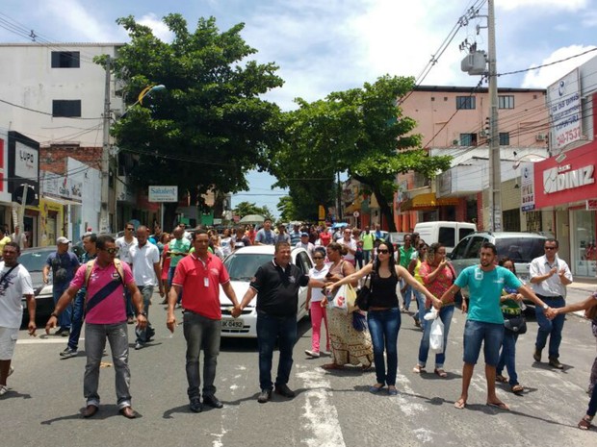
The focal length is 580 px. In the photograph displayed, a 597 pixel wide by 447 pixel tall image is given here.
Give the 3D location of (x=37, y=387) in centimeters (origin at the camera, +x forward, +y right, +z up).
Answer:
(668, -303, -191)

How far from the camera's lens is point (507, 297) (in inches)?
260

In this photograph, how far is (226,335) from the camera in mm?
8664

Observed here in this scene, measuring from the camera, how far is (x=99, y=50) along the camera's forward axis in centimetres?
3972

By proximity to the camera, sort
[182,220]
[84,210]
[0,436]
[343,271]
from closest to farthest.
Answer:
[0,436] → [343,271] → [84,210] → [182,220]

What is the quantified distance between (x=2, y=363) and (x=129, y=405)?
1.87 m

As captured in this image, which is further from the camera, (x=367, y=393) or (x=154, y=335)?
(x=154, y=335)

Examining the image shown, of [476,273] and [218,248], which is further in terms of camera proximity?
[218,248]

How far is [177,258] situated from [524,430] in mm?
8608

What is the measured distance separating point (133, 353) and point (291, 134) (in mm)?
28548

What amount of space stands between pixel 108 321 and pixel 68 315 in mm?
5306

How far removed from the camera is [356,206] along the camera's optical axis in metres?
63.7

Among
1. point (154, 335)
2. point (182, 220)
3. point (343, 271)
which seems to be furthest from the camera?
point (182, 220)

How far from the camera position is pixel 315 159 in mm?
35281

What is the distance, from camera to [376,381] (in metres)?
6.95

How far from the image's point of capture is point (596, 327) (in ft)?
18.2

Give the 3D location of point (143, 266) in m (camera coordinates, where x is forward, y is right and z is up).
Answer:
(9.25, -2.48, -0.70)

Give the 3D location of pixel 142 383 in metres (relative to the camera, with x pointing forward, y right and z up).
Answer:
(6.81, -1.85, -1.89)

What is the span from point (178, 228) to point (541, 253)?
783 centimetres

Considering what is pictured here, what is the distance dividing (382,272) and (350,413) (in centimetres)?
162

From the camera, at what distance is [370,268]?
21.5 feet

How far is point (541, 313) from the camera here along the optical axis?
7938mm

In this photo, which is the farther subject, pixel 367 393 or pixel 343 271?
pixel 343 271
